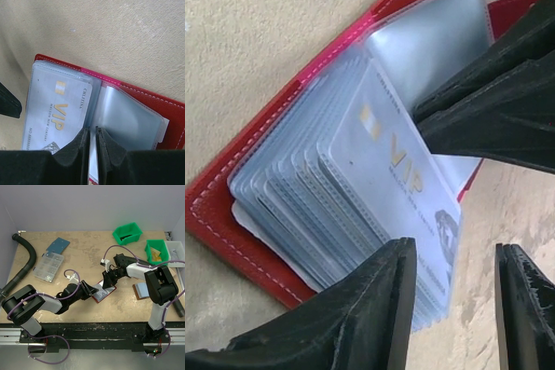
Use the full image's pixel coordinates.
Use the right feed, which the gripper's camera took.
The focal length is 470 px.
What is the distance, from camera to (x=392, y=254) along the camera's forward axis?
12.7cm

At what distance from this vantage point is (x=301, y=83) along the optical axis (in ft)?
0.548

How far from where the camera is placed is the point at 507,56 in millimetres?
177

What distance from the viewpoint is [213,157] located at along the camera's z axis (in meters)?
0.150

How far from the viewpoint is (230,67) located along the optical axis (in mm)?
151

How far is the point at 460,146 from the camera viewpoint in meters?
0.194

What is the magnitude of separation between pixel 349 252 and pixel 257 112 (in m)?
0.054

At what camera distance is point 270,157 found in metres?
0.143

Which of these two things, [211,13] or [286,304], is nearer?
[211,13]

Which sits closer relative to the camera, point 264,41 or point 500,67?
point 264,41

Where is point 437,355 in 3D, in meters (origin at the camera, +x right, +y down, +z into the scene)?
(0.035, 0.087, 0.239)

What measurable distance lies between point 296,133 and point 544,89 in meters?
0.091

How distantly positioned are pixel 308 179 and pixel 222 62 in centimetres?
4.3

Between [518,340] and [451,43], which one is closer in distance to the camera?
[518,340]

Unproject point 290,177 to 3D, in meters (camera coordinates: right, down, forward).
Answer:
(-0.022, -0.002, 0.141)

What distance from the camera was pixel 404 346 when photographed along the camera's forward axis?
13.7cm

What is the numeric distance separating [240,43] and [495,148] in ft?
0.340

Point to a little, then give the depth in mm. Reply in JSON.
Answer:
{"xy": [451, 264], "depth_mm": 200}
